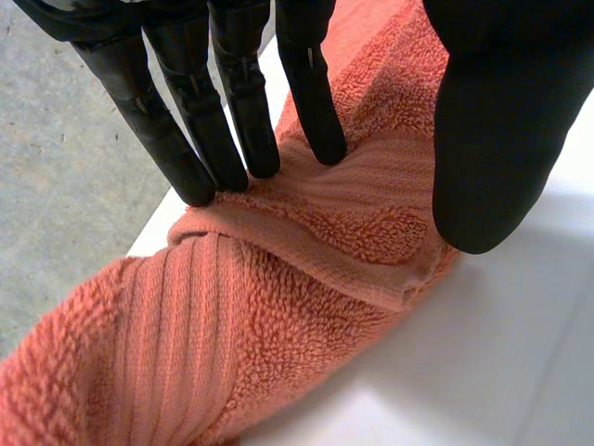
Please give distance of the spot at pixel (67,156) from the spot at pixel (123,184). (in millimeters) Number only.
77
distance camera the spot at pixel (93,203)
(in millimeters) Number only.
506
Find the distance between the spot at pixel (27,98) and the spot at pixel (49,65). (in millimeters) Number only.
51
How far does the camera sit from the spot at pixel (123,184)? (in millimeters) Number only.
521
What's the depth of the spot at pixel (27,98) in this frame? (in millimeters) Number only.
452
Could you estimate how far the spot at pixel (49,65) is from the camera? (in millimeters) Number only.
458
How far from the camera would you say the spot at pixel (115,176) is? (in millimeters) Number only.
514
